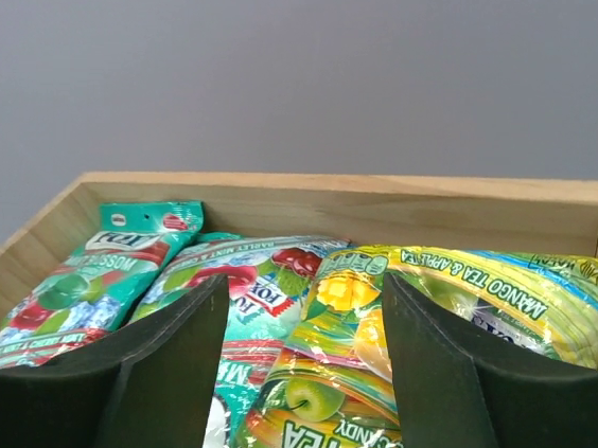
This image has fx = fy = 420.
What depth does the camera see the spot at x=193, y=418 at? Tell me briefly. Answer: The depth at the spot at x=193, y=418 is 10.7 centimetres.
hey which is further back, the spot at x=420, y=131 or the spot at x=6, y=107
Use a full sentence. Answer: In this photo, of the spot at x=420, y=131 and the spot at x=6, y=107, the more distant one is the spot at x=6, y=107.
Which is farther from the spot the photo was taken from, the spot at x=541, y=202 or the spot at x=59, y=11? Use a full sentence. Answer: Checking the spot at x=541, y=202 against the spot at x=59, y=11, the farther from the camera turns out to be the spot at x=59, y=11.
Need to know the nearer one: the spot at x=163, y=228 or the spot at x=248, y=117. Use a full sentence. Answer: Measured from the camera, the closer of the spot at x=163, y=228 and the spot at x=248, y=117 is the spot at x=163, y=228.
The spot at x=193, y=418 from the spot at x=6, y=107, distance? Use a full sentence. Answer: The distance of the spot at x=193, y=418 from the spot at x=6, y=107 is about 50.7 centimetres.
